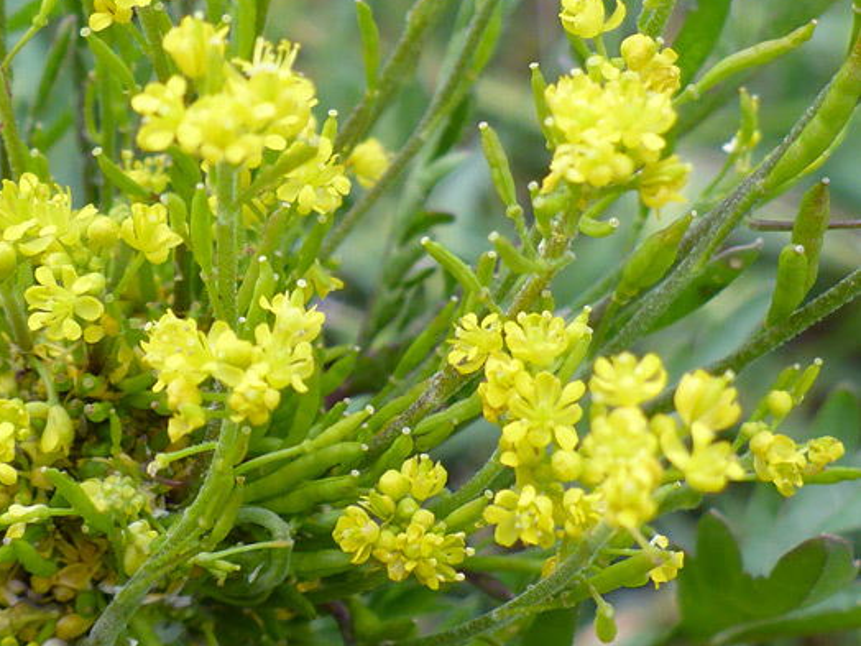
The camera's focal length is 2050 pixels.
Need the farther of the flower cluster @ <610, 431> and the green leaf @ <710, 0> from the camera. -> the green leaf
What's the distance to the spot at pixel <260, 627> from the camera position? -> 0.164 m
How much distance separates the camera from the spot at pixel <35, 253>? -> 0.150 m
How far away does the spot at pixel <534, 424> sit from the point where this was shot? -> 0.138 m
what depth is the spot at pixel <566, 156> at -> 0.138 m
